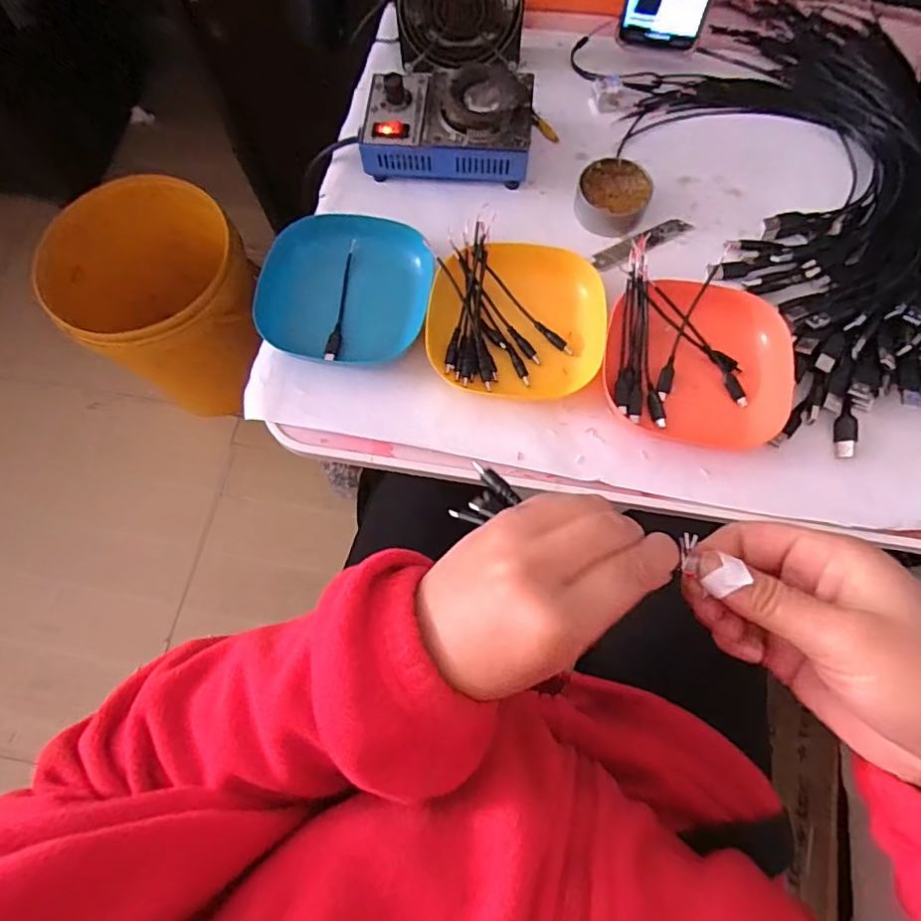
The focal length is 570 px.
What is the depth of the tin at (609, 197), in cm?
50.1
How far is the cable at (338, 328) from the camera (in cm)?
48.2
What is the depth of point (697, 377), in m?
0.43
